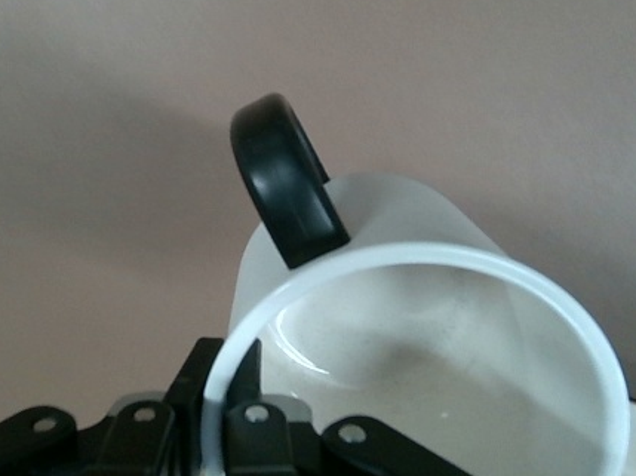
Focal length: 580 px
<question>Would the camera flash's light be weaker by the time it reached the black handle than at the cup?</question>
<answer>no</answer>
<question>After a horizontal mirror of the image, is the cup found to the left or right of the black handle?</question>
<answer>left</answer>
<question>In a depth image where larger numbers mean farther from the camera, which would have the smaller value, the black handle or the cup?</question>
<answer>the black handle</answer>
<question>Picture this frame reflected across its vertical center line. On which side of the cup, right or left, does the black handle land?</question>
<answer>right</answer>
